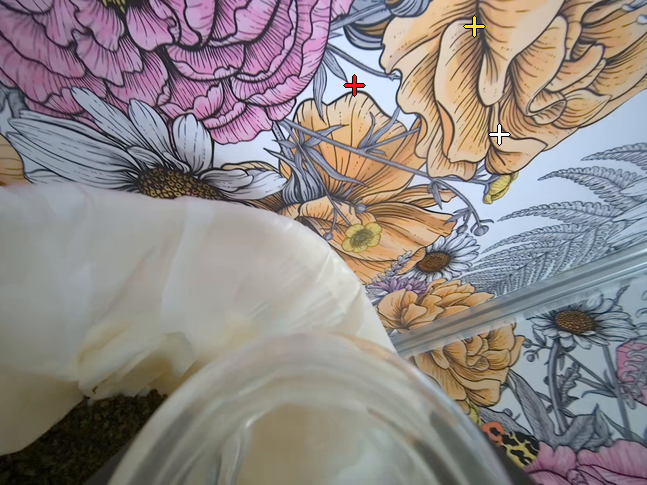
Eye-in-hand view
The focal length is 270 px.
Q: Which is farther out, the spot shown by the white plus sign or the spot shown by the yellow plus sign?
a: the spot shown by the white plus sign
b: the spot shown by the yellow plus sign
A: a
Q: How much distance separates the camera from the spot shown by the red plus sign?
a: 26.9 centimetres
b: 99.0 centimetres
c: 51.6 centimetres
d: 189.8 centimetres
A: a
